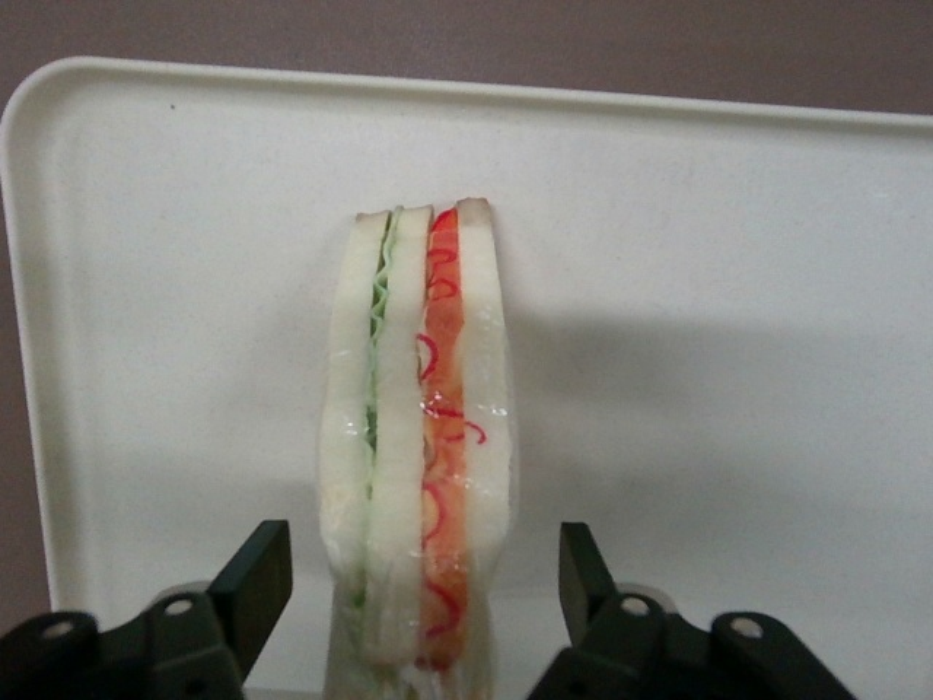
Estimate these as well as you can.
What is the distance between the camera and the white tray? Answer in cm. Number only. 20.2
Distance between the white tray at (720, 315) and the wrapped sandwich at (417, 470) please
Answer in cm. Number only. 13.0
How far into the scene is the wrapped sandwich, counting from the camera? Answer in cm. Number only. 13.4
